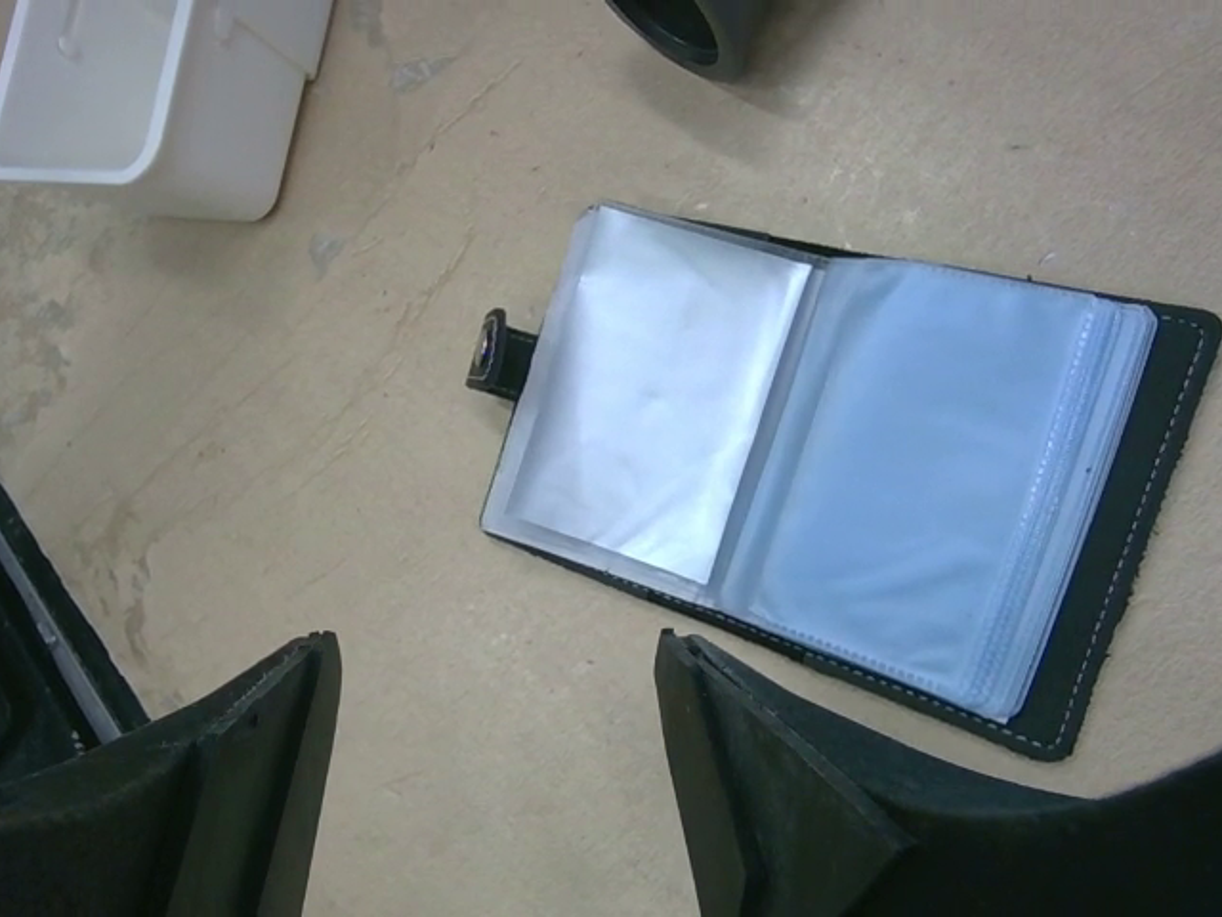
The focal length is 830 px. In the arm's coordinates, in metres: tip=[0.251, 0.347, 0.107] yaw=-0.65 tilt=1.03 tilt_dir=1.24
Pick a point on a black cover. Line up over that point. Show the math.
Black cover: pixel (1043, 730)
Where the gripper would land: (653, 607)
Gap right in the image ≈ 0.089 m
Gap up in the image ≈ -0.026 m
Image right, in the arm's axes = (cos(yaw), sin(yaw)) = (cos(-0.65), sin(-0.65)) = (0.796, -0.605)
Image up, in the arm's axes = (-sin(yaw), cos(yaw)) = (0.605, 0.796)
Move = gap right × image right + gap up × image up = 0.089 × (0.796, -0.605) + (-0.026) × (0.605, 0.796) = (0.055, -0.075) m
Target = tip + move = (0.251, 0.347) + (0.055, -0.075) = (0.306, 0.272) m
Distance to move = √(0.055² + (-0.075)²) = 0.093 m
Lined up already (within 0.02 m)? 0.093 ≥ 0.02, so no
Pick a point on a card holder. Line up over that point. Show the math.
Card holder: pixel (772, 383)
Where the gripper would land: (653, 607)
Gap right in the image ≈ 0.034 m
Gap up in the image ≈ 0.057 m
Image right, in the arm's axes = (cos(yaw), sin(yaw)) = (cos(-0.65), sin(-0.65)) = (0.796, -0.605)
Image up, in the arm's axes = (-sin(yaw), cos(yaw)) = (0.605, 0.796)
Move = gap right × image right + gap up × image up = 0.034 × (0.796, -0.605) + 0.057 × (0.605, 0.796) = (0.062, 0.025) m
Target = tip + move = (0.251, 0.347) + (0.062, 0.025) = (0.313, 0.372) m
Distance to move = √(0.062² + 0.025²) = 0.067 m
Lined up already (within 0.02 m)? 0.067 ≥ 0.02, so no
